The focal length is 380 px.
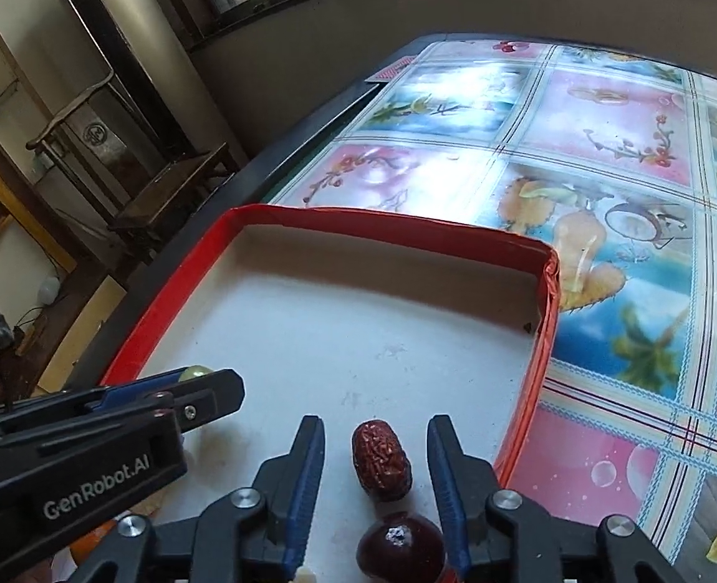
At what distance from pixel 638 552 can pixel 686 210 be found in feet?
0.650

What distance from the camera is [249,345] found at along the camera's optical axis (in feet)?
0.642

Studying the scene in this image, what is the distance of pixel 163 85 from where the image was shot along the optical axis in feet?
4.396

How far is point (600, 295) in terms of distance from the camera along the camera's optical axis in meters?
0.148

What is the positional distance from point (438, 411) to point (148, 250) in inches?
59.21

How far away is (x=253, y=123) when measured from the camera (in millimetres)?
1712

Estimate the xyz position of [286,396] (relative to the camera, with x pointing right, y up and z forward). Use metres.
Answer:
(-0.033, -0.047, 0.168)

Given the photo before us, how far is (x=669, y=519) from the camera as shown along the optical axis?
0.082 m

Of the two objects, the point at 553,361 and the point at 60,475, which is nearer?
the point at 60,475

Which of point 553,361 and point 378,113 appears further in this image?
point 378,113

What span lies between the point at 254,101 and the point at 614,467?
1862 millimetres

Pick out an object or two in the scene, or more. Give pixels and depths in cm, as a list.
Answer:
- wrinkled red date (381, 469): 11.4 cm
- tray (540, 356): 11.2 cm
- dark plum (400, 551): 9.4 cm

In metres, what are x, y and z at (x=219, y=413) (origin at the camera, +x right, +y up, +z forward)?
(-0.057, -0.048, 0.144)

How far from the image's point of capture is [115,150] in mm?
1219

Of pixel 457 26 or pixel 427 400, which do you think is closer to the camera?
pixel 427 400

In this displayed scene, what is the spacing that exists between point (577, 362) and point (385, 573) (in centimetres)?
10.7

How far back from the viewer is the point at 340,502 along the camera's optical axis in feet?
0.422

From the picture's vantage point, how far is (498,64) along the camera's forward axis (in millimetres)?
312
